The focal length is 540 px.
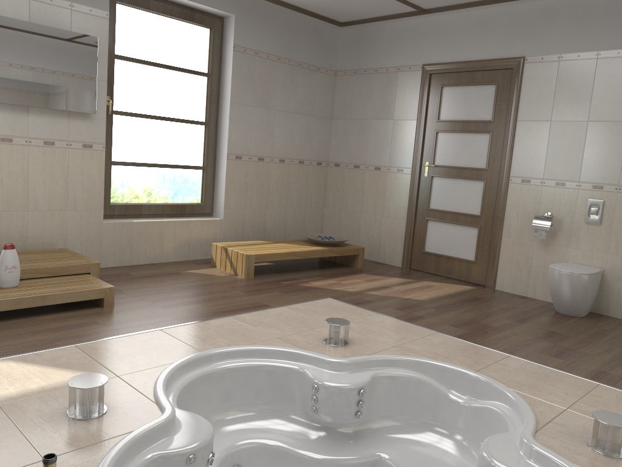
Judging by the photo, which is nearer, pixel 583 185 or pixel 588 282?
pixel 588 282

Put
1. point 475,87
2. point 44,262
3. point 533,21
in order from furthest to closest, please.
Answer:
point 475,87
point 533,21
point 44,262

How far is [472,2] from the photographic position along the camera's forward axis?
4.88 m

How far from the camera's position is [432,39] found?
546 centimetres

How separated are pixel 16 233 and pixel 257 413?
8.24 ft

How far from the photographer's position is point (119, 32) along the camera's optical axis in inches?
184

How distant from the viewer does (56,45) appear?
408 cm

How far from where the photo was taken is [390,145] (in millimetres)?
5876

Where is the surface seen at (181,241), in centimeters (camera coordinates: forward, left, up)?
(522, 126, -7)

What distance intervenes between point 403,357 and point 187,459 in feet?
4.58

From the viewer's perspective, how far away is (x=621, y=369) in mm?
3167

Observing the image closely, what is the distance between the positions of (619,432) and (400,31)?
4.64 metres

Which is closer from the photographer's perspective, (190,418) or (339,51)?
(190,418)

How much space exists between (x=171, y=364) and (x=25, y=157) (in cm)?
242

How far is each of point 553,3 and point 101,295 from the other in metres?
4.34

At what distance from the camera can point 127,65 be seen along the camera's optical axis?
477 centimetres

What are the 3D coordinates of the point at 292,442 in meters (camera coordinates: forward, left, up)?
(2.81, 0.10, -1.09)

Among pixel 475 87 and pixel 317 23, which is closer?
pixel 475 87

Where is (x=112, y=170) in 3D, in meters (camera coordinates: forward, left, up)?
(4.82, 1.78, 0.56)

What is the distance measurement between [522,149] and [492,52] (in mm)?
969

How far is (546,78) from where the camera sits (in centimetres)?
469

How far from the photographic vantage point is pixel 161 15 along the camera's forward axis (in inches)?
194

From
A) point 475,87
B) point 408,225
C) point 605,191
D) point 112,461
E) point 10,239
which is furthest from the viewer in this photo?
point 408,225
